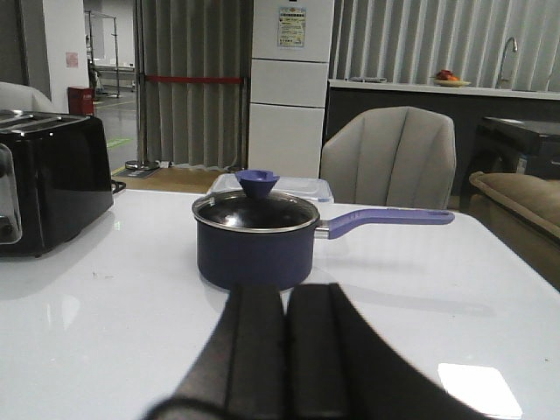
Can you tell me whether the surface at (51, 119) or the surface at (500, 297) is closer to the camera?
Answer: surface at (500, 297)
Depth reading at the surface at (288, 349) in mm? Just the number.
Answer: 90
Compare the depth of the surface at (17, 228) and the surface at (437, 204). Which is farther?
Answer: surface at (437, 204)
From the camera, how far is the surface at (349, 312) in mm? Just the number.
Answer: 101
